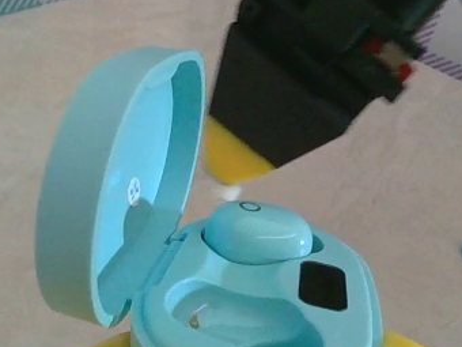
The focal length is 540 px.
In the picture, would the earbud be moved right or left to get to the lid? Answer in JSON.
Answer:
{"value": "left"}
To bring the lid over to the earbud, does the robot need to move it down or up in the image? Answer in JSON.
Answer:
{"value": "down"}
